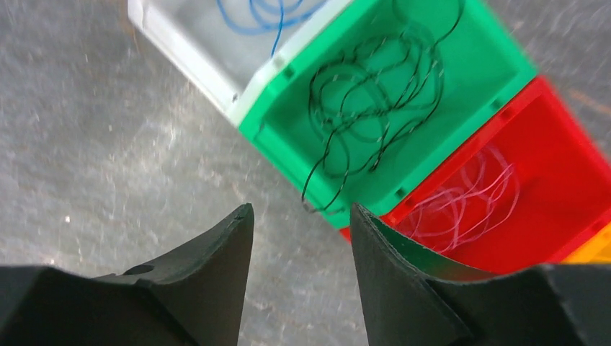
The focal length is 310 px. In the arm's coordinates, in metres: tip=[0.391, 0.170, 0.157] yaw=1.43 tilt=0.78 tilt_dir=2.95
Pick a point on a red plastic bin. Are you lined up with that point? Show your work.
Red plastic bin: pixel (535, 165)
Spot straight below the gripper: (295, 181)
Error right in the picture: about 0.203 m
Error up in the picture: about 0.013 m
Picture right, in the arm's axes = (cos(yaw), sin(yaw)) = (cos(1.43), sin(1.43)) = (0.140, 0.990)
Picture up, in the arm's axes = (-sin(yaw), cos(yaw)) = (-0.990, 0.140)
Move = error right * picture right + error up * picture up = 0.203 * (0.140, 0.990) + 0.013 * (-0.990, 0.140) = (0.016, 0.203) m
Target = tip + move = (0.391, 0.170) + (0.016, 0.203) = (0.407, 0.373) m
Distance to move = sqrt(0.016^2 + 0.203^2) = 0.204 m
Lined up (within 0.02 m)? 0.204 >= 0.02, so no
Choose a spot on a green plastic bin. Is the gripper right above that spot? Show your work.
Green plastic bin: pixel (484, 70)
Spot straight below the gripper: (295, 181)
Error right in the picture: about 0.141 m
Error up in the picture: about 0.086 m
Picture right, in the arm's axes = (cos(yaw), sin(yaw)) = (cos(1.43), sin(1.43)) = (0.140, 0.990)
Picture up, in the arm's axes = (-sin(yaw), cos(yaw)) = (-0.990, 0.140)
Move = error right * picture right + error up * picture up = 0.141 * (0.140, 0.990) + 0.086 * (-0.990, 0.140) = (-0.065, 0.152) m
Target = tip + move = (0.391, 0.170) + (-0.065, 0.152) = (0.326, 0.322) m
Distance to move = sqrt((-0.065)^2 + 0.152^2) = 0.165 m
Lined up (within 0.02 m)? 0.165 >= 0.02, so no
